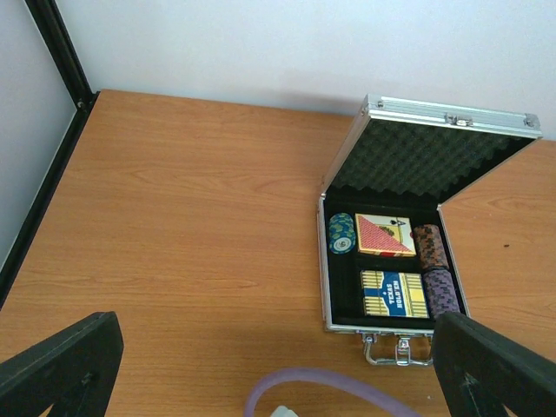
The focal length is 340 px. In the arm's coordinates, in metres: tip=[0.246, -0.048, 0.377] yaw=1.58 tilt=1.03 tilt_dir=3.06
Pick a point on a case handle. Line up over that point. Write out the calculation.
Case handle: at (402, 352)
Going straight down, the gripper lands at: (231, 410)
Offset right in the picture ≈ 0.220 m
Offset up in the picture ≈ 0.067 m
Picture right, in the arm's axes = (cos(yaw), sin(yaw)) = (cos(1.58), sin(1.58)) = (-0.009, 1.000)
Picture up, in the arm's axes = (-sin(yaw), cos(yaw)) = (-1.000, -0.009)
Move = offset right × picture right + offset up × picture up = 0.220 × (-0.009, 1.000) + 0.067 × (-1.000, -0.009) = (-0.069, 0.219) m
Goal = tip + move = (0.246, -0.048) + (-0.069, 0.219) = (0.177, 0.171) m
Distance to move = √((-0.069)² + 0.219²) = 0.230 m
Lined up before the move (within 0.02 m)? 0.230 ≥ 0.02, so no
